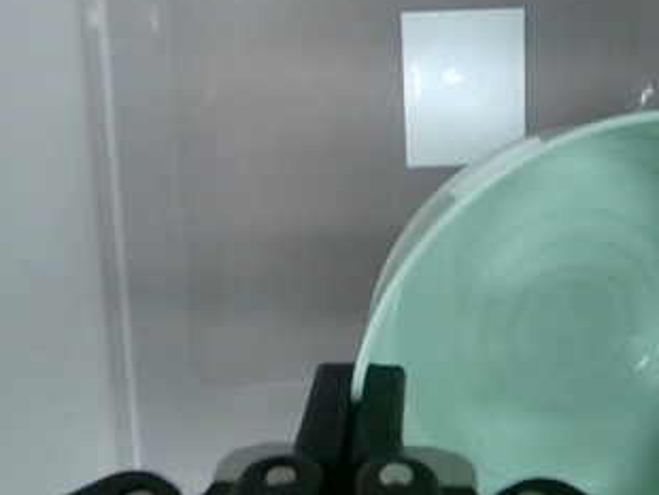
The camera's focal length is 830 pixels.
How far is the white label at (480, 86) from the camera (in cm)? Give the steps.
True size ≈ 3.6 cm
Edge pixels: (402, 90), (525, 85)
Size in pixels = √((525 - 402)² + (90 - 85)²) = 123 px
Depth = focal length · true size / size in pixels = 830 · 3.6 / 123 = 24.3 cm
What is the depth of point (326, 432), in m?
0.134
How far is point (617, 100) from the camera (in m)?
0.241
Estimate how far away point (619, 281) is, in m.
0.213
